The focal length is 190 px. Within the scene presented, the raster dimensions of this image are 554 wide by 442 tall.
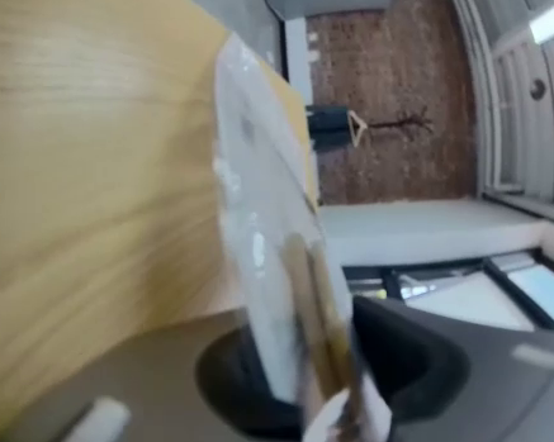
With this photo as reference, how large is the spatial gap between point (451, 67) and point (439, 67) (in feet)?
0.63

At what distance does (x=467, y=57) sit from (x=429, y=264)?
2.75 meters

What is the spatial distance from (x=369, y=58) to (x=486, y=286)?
273.6 centimetres

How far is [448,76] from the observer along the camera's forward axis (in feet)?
4.39

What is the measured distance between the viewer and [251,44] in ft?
4.55

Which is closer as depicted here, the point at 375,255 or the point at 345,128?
the point at 375,255

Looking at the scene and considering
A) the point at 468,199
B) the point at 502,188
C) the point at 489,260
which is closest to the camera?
the point at 489,260

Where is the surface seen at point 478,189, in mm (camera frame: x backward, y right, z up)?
(-1607, 2629, 375)

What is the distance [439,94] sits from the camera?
4.837 feet

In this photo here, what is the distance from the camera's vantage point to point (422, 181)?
6.228 feet

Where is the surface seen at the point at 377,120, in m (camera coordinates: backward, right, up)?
(-1.896, 1.170, 1.229)

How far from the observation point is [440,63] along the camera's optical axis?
4.333 feet

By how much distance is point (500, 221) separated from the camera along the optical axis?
3.040ft

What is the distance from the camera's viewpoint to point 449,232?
1.04 metres

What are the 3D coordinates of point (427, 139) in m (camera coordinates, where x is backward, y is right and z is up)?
(-1.721, 1.809, 0.999)

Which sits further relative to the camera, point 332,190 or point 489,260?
point 332,190

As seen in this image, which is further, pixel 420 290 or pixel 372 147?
pixel 372 147

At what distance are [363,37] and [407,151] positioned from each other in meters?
1.62

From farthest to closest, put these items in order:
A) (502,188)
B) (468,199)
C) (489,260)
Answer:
(468,199) > (502,188) > (489,260)

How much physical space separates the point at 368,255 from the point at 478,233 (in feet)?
3.00

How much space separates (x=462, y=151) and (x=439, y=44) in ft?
4.88

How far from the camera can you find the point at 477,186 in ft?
5.28

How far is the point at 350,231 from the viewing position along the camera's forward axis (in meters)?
1.44
